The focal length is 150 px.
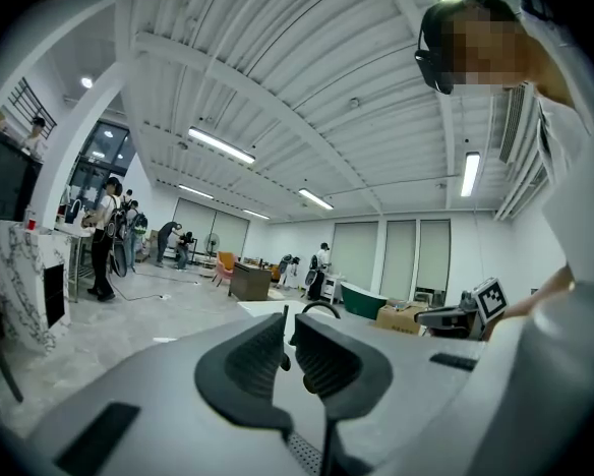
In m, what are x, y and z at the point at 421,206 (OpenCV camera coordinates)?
(3.149, -0.785, 3.254)

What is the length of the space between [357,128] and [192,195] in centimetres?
542.2

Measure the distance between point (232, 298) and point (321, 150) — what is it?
10.387 ft

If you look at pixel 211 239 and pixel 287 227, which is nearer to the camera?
pixel 211 239

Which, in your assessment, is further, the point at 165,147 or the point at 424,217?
the point at 424,217

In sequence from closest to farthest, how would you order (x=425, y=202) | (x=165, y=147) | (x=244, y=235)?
(x=165, y=147) → (x=425, y=202) → (x=244, y=235)

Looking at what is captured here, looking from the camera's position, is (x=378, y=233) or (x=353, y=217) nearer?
(x=378, y=233)

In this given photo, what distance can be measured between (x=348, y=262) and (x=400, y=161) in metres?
3.21

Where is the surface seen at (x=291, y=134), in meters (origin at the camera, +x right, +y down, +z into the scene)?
(-0.074, -1.632, 2.147)

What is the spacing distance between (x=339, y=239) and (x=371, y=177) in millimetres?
2512

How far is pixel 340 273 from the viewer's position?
472.2 cm

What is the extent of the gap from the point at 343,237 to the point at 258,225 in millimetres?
3166

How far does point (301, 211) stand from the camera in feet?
18.33

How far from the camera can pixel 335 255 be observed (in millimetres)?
4968

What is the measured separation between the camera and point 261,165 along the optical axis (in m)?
3.13

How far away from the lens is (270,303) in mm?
1389

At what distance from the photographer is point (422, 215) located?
3394 mm

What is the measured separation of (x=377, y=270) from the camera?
3914 millimetres

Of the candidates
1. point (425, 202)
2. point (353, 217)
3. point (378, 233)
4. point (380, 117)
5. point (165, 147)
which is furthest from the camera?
point (353, 217)

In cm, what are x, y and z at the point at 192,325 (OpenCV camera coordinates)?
(-121.0, 103.7, 141.3)

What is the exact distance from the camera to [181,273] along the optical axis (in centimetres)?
355.6

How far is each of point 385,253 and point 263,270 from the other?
10.877ft

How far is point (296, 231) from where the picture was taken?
5.93 m
